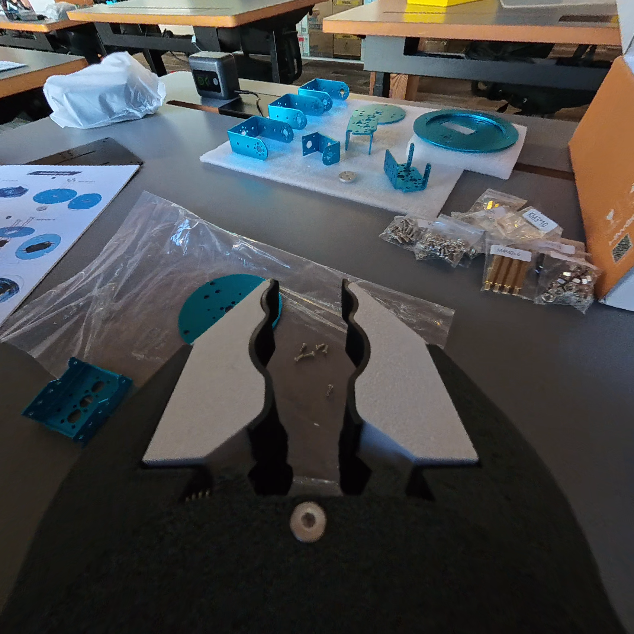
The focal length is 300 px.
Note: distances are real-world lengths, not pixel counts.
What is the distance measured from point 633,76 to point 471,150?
134 mm

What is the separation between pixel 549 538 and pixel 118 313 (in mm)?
272

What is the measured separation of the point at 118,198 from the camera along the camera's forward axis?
1.148ft

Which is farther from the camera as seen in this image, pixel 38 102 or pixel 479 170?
pixel 38 102

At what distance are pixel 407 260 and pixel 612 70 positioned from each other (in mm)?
311

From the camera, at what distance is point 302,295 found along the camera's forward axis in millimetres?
240

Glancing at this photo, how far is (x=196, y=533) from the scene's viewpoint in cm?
4.8

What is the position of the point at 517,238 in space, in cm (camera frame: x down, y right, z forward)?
(-6.5, 16.4, 24.6)

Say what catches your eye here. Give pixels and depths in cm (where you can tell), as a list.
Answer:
- clear plastic bag (150, 267)
- blue square bracket (77, 403): 18.9 cm
- blue round plate (216, 302): 23.9 cm
- grey worktop (545, 390): 18.3 cm

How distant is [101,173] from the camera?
385mm

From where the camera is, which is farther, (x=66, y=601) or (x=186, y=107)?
(x=186, y=107)

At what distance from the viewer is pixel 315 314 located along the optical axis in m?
0.228

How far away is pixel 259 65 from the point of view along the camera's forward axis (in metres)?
1.782

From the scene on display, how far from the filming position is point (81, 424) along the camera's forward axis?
0.590 ft

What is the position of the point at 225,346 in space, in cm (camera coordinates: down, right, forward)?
(0.9, -2.9, 9.3)

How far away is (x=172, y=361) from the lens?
0.287ft

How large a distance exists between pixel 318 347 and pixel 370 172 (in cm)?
24.6

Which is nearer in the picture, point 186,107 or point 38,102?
point 186,107
